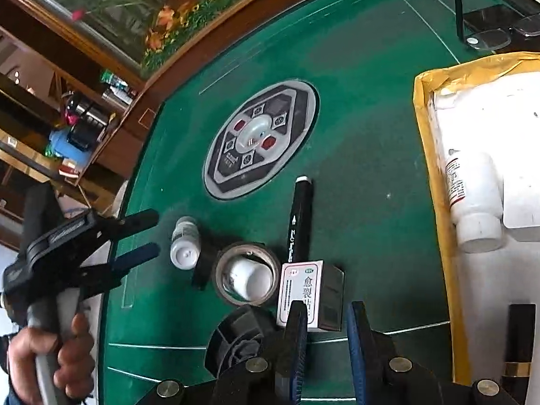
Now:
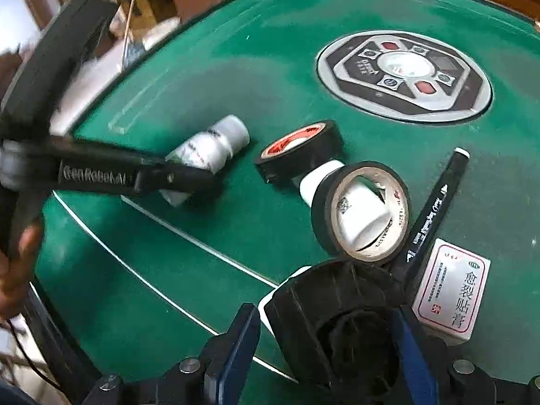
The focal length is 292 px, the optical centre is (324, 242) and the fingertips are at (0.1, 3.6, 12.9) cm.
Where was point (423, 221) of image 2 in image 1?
[288, 253]
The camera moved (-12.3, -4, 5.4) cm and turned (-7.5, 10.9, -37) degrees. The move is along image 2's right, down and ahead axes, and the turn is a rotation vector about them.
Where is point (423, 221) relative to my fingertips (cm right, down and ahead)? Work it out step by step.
Match in image 1: (288, 253)
Lens distortion: small
Without the rotation = (288, 253) rotated by (7.5, -10.9, 37) degrees = (246, 174)
Disparity in x = 246 - 423 = -177 px
Pixels from centre = 246 - 324 = -78 px
Depth = (focal length * move right - pixels from centre * move ahead) / disparity = (292 * (-12.3) - (-78) * 5.4) / (-177) = (-3591.6 - (-421.2)) / (-177) = -3170.4 / (-177) = 17.9 cm
Right of the camera: about 6.3 cm
Down from the camera: about -1.3 cm
From the fingertips = (right, down, depth) - fingertips = (6.3, -1.3, 17.9) - (0.1, 3.6, 12.9) = (6.2, -4.9, 5.0) cm
Between the fingers? no
